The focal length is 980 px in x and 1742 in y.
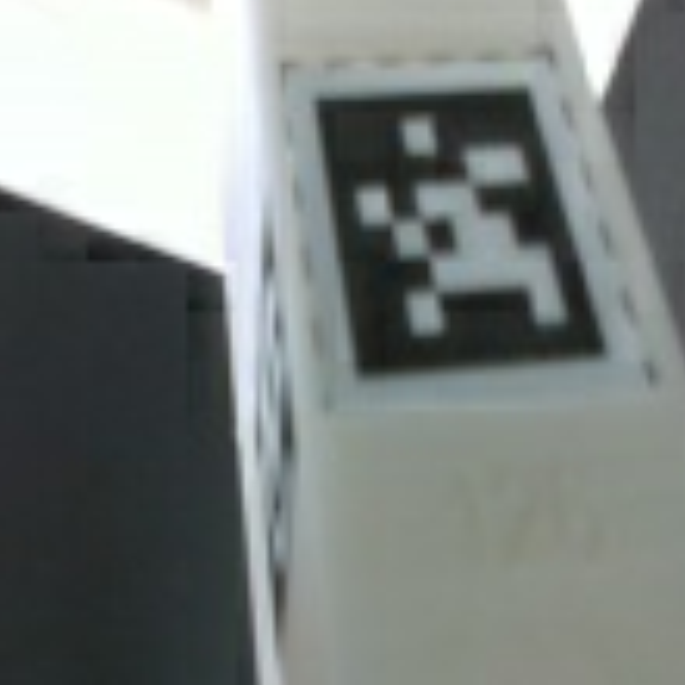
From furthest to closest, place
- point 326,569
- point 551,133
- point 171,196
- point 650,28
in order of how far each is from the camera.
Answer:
point 650,28 → point 171,196 → point 551,133 → point 326,569

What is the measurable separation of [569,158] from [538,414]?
0.017 metres

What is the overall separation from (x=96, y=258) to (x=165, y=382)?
24 mm

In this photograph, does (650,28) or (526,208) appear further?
(650,28)

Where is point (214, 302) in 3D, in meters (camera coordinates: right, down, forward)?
(-0.026, -0.005, 0.203)

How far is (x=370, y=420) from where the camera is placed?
6.8cm

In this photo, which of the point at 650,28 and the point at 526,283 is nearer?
the point at 526,283

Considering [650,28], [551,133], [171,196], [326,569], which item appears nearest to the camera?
[326,569]

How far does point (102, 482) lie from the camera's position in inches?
8.80

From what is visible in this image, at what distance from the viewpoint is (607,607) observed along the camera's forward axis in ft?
0.205

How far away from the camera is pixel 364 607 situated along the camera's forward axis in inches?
2.40

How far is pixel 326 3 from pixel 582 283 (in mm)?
27

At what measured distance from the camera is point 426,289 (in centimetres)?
7.4

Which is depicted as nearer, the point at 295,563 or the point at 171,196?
the point at 295,563

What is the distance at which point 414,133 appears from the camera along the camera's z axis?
0.266ft

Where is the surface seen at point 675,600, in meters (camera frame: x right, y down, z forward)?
(0.021, 0.009, 0.063)

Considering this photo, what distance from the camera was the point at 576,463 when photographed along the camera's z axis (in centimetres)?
6.8

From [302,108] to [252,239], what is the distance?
11 mm

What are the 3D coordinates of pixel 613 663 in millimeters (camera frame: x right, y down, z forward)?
(17, 11, 61)

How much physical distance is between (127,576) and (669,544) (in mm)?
189

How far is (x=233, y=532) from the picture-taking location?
0.232 metres

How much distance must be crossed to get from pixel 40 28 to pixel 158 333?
7.3cm

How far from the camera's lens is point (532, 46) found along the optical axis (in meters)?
0.088
